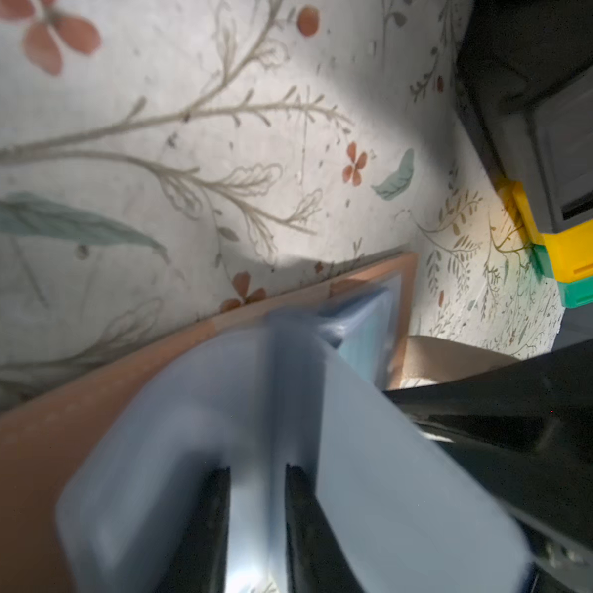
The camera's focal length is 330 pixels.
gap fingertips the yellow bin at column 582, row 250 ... 0.258 meters
